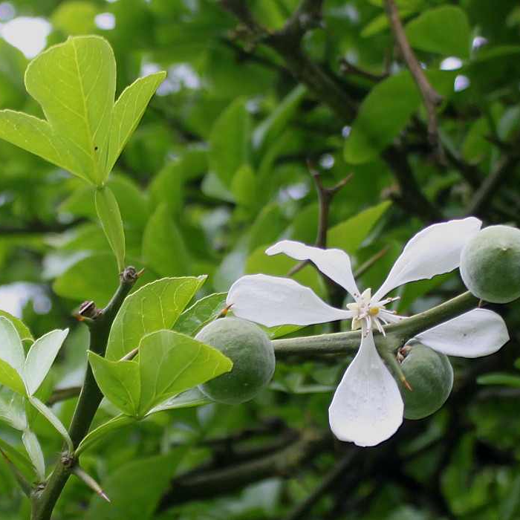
how wide the white flower is? Use m.
0.051 m
The white petal seen at (279, 302): how long? Use m.
0.024 m
Could you tell me the width of the green leaf seen at (74, 108)? Use m.
0.033 m
